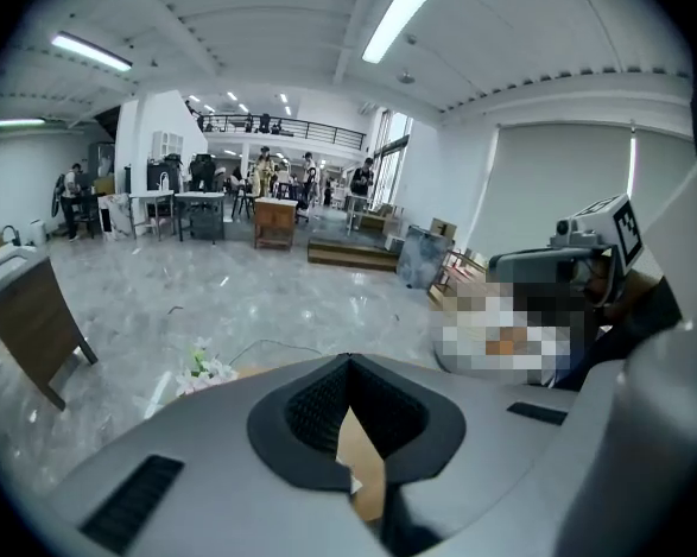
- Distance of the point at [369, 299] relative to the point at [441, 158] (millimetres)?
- 2794 millimetres.
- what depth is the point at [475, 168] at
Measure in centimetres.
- 196.5 centimetres.
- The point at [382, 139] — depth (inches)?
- 169.6 inches.
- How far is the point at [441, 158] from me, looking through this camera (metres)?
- 2.590 metres.
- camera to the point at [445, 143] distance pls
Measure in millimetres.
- 2423 millimetres.
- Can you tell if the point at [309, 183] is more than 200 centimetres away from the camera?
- Yes.
